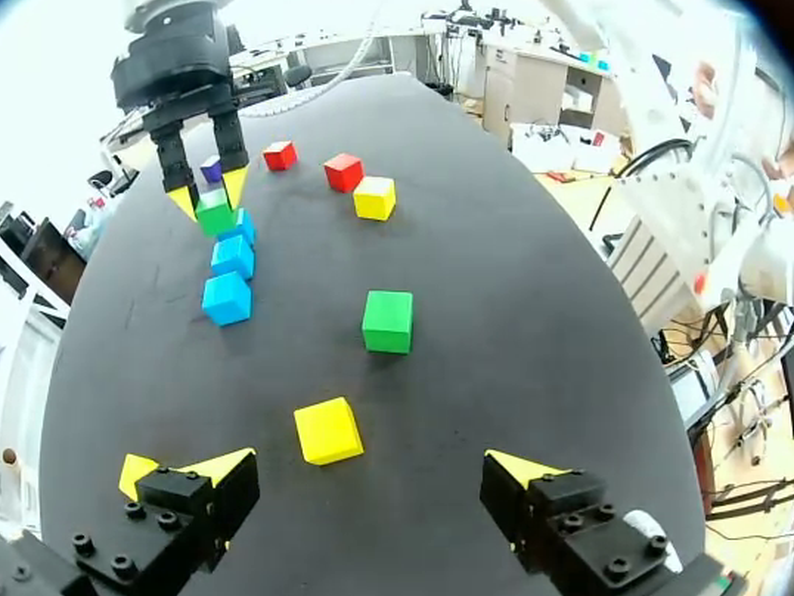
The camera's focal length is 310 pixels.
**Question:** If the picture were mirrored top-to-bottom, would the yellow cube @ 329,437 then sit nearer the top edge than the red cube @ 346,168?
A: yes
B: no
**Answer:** A

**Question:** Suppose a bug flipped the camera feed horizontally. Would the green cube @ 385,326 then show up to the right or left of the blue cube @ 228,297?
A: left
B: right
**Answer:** A

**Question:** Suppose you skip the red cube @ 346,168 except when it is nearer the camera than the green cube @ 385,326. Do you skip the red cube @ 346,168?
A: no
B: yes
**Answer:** B

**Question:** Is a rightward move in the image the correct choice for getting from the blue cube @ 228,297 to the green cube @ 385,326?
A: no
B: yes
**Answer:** B

